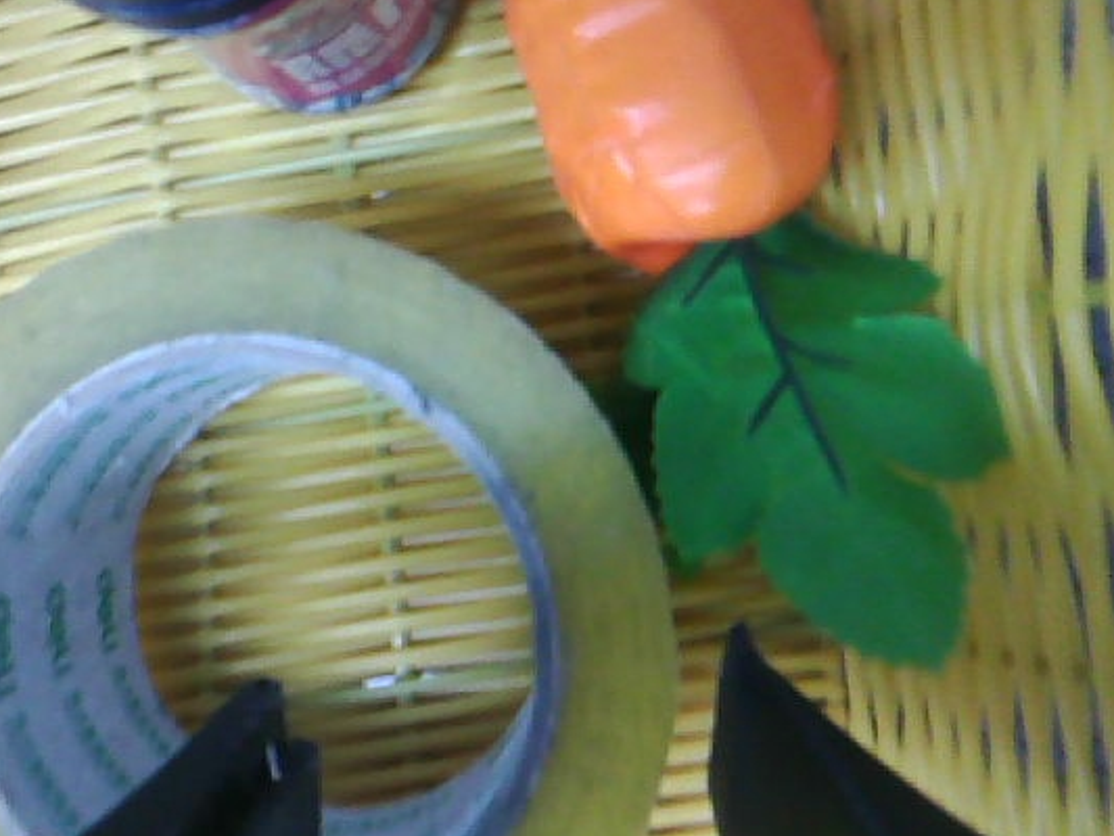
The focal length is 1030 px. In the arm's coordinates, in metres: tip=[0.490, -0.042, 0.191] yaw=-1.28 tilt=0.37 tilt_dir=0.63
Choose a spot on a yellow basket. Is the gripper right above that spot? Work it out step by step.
Yellow basket: pixel (36, 130)
Spot straight below the gripper: (526, 716)
Offset right in the picture ≈ -0.090 m
Offset up in the picture ≈ 0.093 m
Picture right, in the arm's axes = (cos(yaw), sin(yaw)) = (cos(-1.28), sin(-1.28)) = (0.287, -0.958)
Picture up, in the arm's axes = (-sin(yaw), cos(yaw)) = (0.958, 0.287)
Move = offset right × picture right + offset up × picture up = -0.090 × (0.287, -0.958) + 0.093 × (0.958, 0.287) = (0.063, 0.113) m
Goal = tip + move = (0.490, -0.042) + (0.063, 0.113) = (0.553, 0.071) m
Length of the move = √(0.063² + 0.113²) = 0.129 m
Lined up (within 0.02 m)? 0.129 ≥ 0.02, so no
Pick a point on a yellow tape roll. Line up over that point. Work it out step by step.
Yellow tape roll: pixel (21, 465)
Spot straight below the gripper: (526, 716)
Offset right in the picture ≈ -0.065 m
Offset up in the picture ≈ 0.033 m
Picture right, in the arm's axes = (cos(yaw), sin(yaw)) = (cos(-1.28), sin(-1.28)) = (0.287, -0.958)
Picture up, in the arm's axes = (-sin(yaw), cos(yaw)) = (0.958, 0.287)
Move = offset right × picture right + offset up × picture up = -0.065 × (0.287, -0.958) + 0.033 × (0.958, 0.287) = (0.013, 0.072) m
Goal = tip + move = (0.490, -0.042) + (0.013, 0.072) = (0.503, 0.030) m
Length of the move = √(0.013² + 0.072²) = 0.073 m
Lined up before the move (within 0.02 m)? 0.073 ≥ 0.02, so no
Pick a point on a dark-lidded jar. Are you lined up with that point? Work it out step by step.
Dark-lidded jar: pixel (306, 51)
Spot straight below the gripper: (526, 716)
Offset right in the picture ≈ -0.029 m
Offset up in the picture ≈ 0.089 m
Picture right, in the arm's axes = (cos(yaw), sin(yaw)) = (cos(-1.28), sin(-1.28)) = (0.287, -0.958)
Picture up, in the arm's axes = (-sin(yaw), cos(yaw)) = (0.958, 0.287)
Move = offset right × picture right + offset up × picture up = -0.029 × (0.287, -0.958) + 0.089 × (0.958, 0.287) = (0.077, 0.053) m
Goal = tip + move = (0.490, -0.042) + (0.077, 0.053) = (0.567, 0.011) m
Length of the move = √(0.077² + 0.053²) = 0.093 m
Lined up (within 0.02 m)? 0.093 ≥ 0.02, so no
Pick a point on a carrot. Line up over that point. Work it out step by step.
Carrot: pixel (686, 103)
Spot straight below the gripper: (526, 716)
Offset right in the picture ≈ 0.022 m
Offset up in the picture ≈ 0.079 m
Picture right, in the arm's axes = (cos(yaw), sin(yaw)) = (cos(-1.28), sin(-1.28)) = (0.287, -0.958)
Picture up, in the arm's axes = (-sin(yaw), cos(yaw)) = (0.958, 0.287)
Move = offset right × picture right + offset up × picture up = 0.022 × (0.287, -0.958) + 0.079 × (0.958, 0.287) = (0.082, 0.002) m
Goal = tip + move = (0.490, -0.042) + (0.082, 0.002) = (0.572, -0.040) m
Length of the move = √(0.082² + 0.002²) = 0.082 m
Lined up before the move (within 0.02 m)? 0.082 ≥ 0.02, so no
